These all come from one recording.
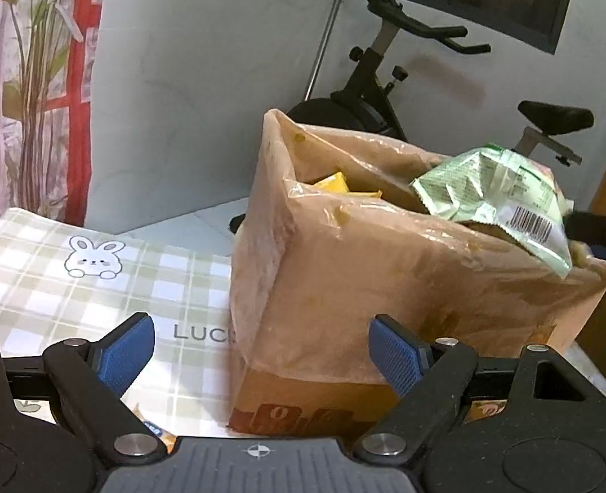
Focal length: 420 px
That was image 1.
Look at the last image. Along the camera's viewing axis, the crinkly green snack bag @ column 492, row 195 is twelve inches out.
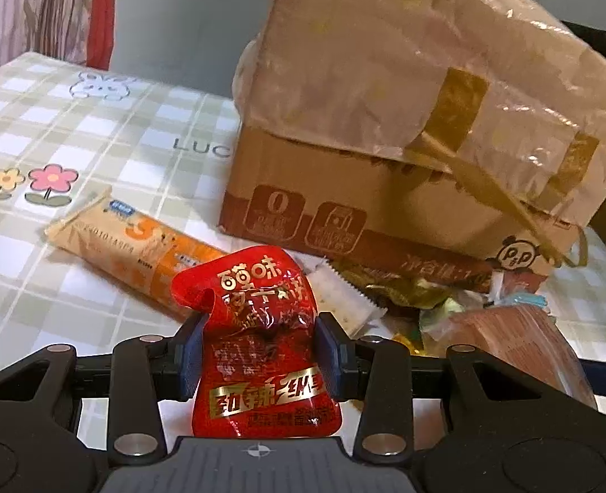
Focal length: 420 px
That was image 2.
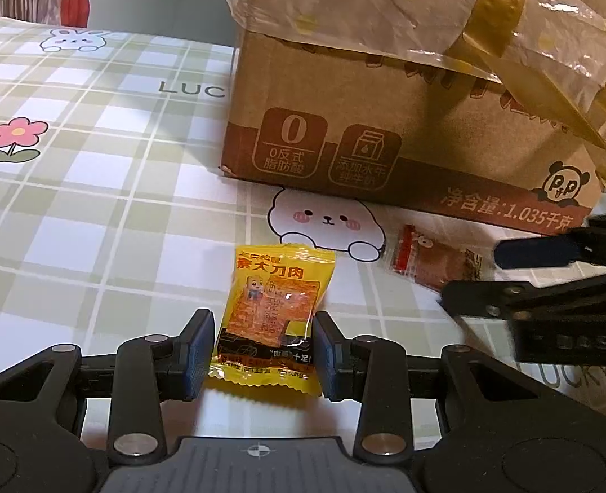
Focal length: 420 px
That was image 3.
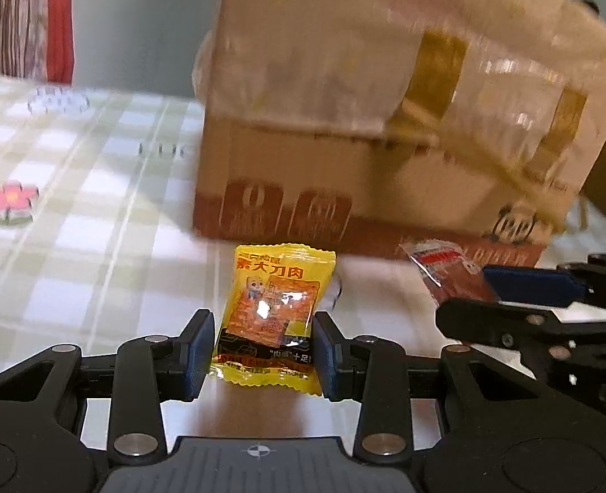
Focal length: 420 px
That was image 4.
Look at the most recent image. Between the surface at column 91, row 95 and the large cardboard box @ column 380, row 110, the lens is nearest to the large cardboard box @ column 380, row 110.
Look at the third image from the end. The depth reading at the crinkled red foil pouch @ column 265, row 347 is five inches.
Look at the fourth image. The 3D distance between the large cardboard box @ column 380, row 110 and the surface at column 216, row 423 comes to seven inches.
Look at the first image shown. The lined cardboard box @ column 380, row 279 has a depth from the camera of ten inches.
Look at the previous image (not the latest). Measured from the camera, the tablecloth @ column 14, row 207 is seven inches away.
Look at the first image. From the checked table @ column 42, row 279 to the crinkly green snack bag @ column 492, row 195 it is eighteen inches.
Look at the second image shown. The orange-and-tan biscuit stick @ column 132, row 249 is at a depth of nine inches.
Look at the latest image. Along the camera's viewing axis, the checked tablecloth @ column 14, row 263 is eight inches out.
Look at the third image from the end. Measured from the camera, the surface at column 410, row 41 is eight inches away.
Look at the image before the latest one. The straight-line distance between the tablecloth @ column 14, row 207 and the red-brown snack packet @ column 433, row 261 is nine inches.
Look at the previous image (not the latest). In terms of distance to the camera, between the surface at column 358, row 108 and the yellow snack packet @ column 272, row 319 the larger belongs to the surface at column 358, row 108.
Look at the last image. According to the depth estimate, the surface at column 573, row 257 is fifteen inches from the camera.
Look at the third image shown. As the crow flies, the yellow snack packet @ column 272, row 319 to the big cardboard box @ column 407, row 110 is five inches.
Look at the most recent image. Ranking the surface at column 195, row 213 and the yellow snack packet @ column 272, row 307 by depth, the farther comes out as the surface at column 195, row 213.
